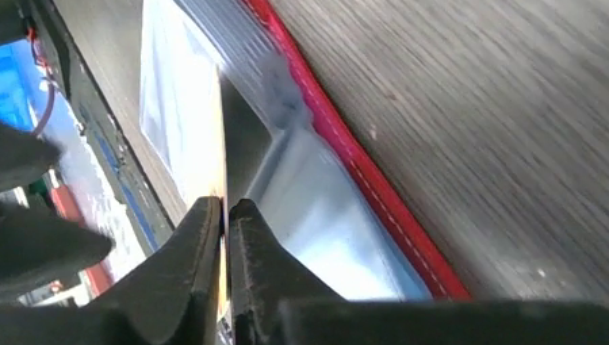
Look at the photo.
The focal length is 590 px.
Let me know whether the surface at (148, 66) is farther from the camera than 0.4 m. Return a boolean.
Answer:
false
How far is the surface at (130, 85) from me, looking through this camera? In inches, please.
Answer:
It's 12.3 in away.
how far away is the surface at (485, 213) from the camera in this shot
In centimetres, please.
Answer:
Somewhere near 11.3 cm.
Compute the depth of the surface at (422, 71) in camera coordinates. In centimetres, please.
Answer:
Roughly 11.2 cm.
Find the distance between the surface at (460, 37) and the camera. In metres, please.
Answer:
Roughly 0.101 m.
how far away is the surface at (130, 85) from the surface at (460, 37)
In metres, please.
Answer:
Best guess: 0.244 m.
